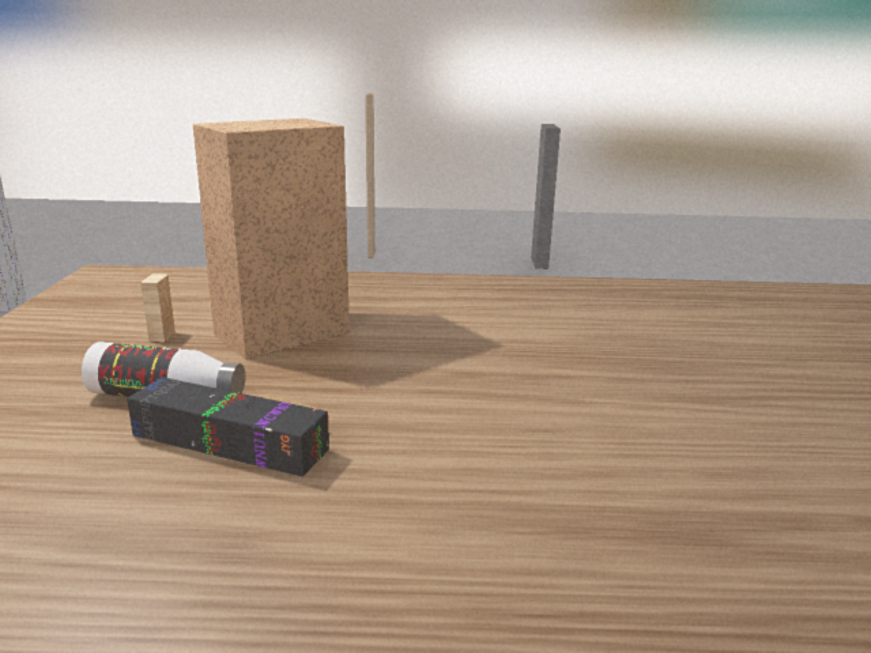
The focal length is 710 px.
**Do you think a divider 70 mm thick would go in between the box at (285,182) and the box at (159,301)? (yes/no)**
No.

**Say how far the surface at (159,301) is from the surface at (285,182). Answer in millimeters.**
184 mm.

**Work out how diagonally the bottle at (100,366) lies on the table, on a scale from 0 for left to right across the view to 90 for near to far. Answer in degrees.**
9°.

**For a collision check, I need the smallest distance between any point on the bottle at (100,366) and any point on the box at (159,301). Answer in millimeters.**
88 mm.

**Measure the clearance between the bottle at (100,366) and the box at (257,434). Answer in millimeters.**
5 mm.

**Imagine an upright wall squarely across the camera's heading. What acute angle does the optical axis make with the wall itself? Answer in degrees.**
68°.

